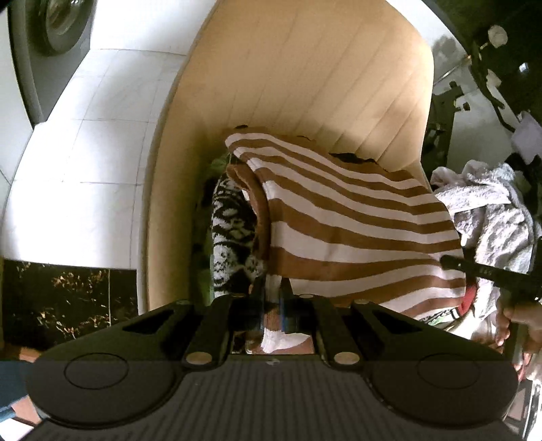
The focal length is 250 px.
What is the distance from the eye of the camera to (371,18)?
23.4cm

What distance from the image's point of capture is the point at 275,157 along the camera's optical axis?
0.201 meters

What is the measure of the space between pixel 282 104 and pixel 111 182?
0.631m

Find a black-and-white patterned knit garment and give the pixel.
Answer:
[234,231]

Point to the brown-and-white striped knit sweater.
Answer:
(356, 224)

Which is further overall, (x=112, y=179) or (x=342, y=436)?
(x=112, y=179)

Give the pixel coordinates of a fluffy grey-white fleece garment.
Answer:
(491, 204)

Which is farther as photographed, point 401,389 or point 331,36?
point 331,36

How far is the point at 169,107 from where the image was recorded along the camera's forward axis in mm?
216

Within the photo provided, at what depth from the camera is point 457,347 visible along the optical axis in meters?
0.053

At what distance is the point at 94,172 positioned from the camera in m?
0.657

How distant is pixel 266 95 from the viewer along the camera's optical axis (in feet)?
0.975

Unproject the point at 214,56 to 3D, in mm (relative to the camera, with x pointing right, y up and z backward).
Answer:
(-63, 180, -223)

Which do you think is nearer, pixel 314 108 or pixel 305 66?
pixel 305 66

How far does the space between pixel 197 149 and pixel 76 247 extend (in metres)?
0.606

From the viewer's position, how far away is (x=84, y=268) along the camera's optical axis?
562 mm

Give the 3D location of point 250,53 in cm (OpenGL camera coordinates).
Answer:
(-2.5, 19.3, -24.0)

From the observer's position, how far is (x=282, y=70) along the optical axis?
27.3 cm

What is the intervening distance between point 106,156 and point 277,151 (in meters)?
0.754

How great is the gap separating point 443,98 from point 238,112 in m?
1.429
